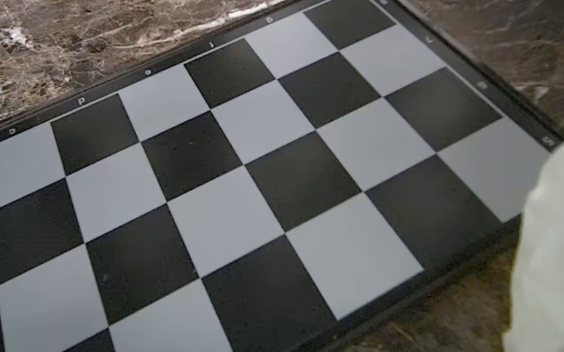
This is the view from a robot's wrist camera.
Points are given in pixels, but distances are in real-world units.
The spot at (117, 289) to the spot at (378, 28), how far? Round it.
~15 centimeters.

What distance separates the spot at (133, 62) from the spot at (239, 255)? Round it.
~15 centimeters.

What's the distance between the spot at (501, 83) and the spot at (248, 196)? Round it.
~11 centimeters.

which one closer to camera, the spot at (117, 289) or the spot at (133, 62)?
The spot at (117, 289).

